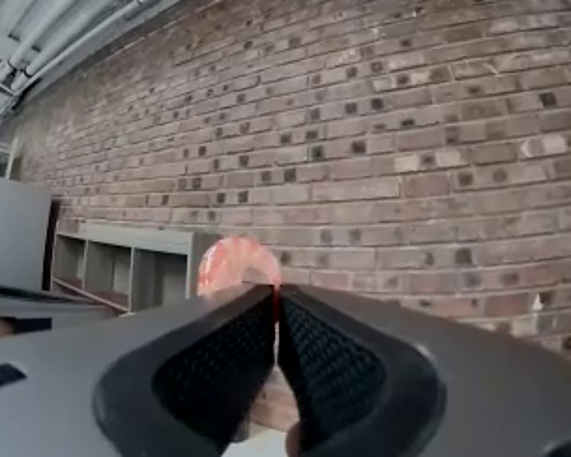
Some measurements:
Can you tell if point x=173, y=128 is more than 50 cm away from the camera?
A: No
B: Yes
B: Yes
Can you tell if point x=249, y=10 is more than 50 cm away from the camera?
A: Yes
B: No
A: Yes
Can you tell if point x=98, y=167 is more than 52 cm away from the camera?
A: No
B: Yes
B: Yes
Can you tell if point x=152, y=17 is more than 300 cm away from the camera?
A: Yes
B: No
B: No
